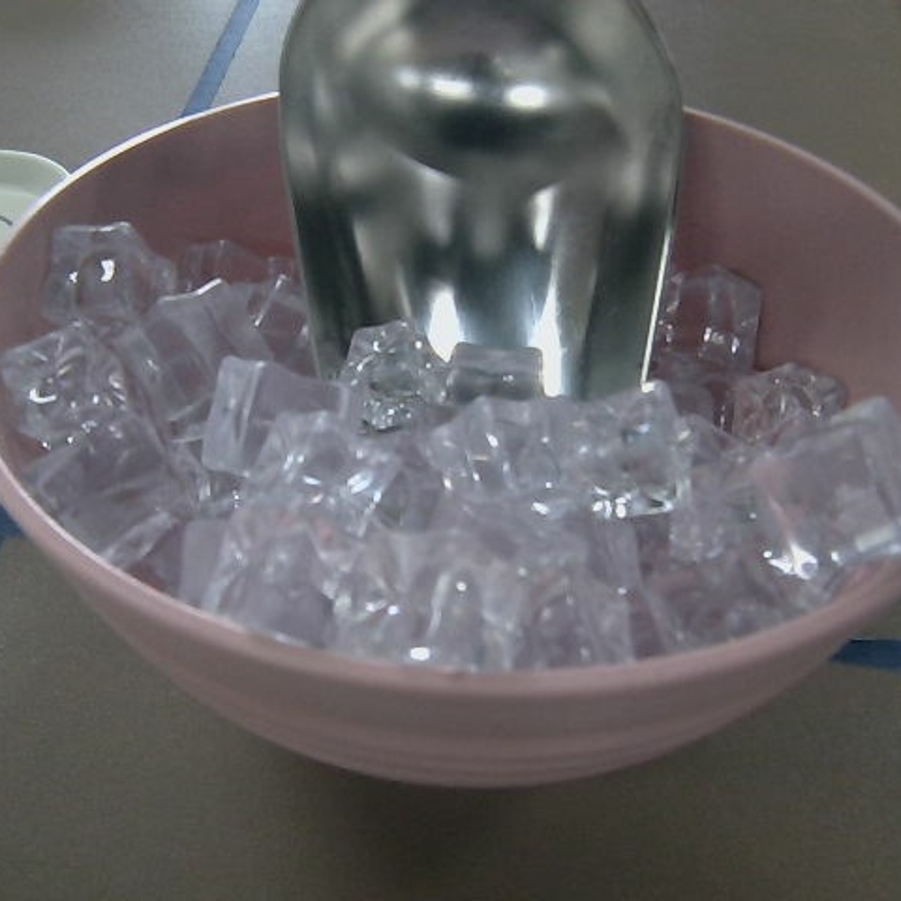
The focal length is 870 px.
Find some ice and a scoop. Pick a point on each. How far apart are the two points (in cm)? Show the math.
Ice: pixel (107, 276), depth ~ 19.6 cm
Scoop: pixel (488, 205), depth ~ 20.6 cm
Offset across the image ~ 8.9 cm
Depth offset = 20.6 - 19.6 = 1.0 cm
Distance = sqrt(offset across the image**2 + depth offset**2) = sqrt(8.9**2 + 1.0**2) = 9.0 cm
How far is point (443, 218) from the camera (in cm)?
20.8
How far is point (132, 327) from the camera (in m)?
0.197
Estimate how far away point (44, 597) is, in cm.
24.1
